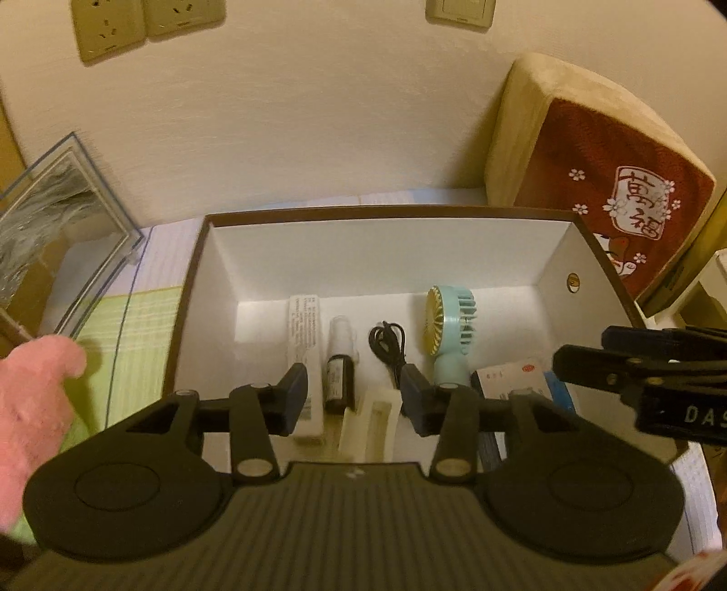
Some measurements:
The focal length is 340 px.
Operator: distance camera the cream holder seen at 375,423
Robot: ~9.6 inches
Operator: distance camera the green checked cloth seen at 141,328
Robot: ~12.2 inches
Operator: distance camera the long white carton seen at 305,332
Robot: ~10.8 inches
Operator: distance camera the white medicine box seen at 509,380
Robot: ~9.9 inches
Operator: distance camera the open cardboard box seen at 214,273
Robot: ~10.3 inches
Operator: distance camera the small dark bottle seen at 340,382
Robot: ~10.4 inches
